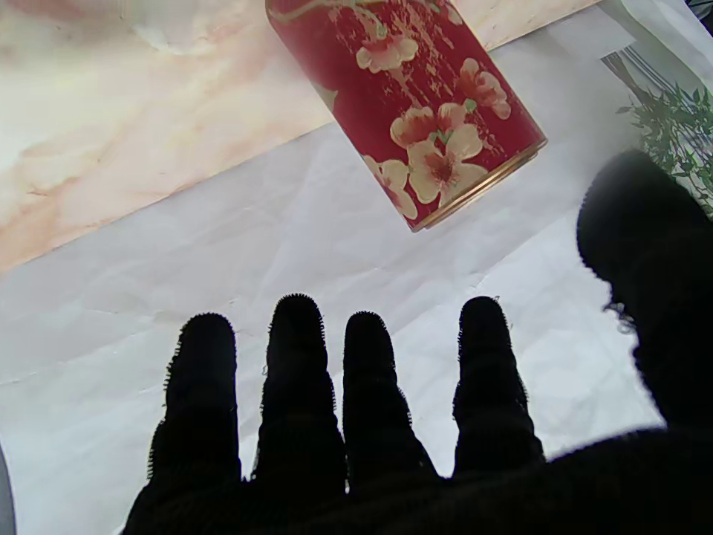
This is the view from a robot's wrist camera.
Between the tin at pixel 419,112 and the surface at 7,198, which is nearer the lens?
tin at pixel 419,112

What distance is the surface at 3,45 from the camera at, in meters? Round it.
0.18

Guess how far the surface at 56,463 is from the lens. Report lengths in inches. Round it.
12

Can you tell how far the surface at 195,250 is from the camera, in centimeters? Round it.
38

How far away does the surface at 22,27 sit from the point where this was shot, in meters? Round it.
0.18

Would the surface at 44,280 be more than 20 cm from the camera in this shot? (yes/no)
Yes.

